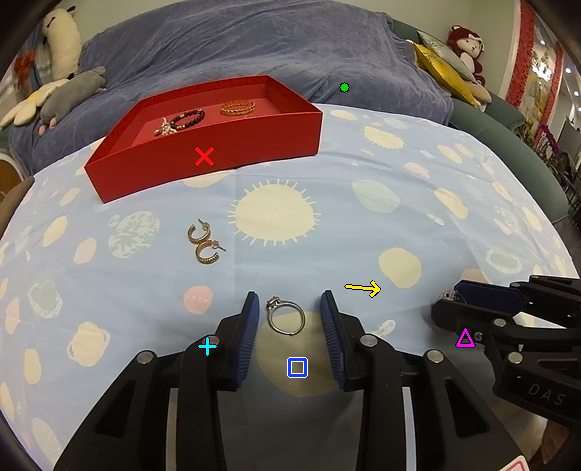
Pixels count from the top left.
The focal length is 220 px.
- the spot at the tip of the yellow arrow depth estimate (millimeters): 135
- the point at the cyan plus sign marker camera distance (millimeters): 73
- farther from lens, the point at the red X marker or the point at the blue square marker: point at the red X marker
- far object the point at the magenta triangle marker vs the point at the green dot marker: point at the green dot marker
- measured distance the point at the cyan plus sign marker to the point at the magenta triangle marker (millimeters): 124
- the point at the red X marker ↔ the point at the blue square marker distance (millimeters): 185
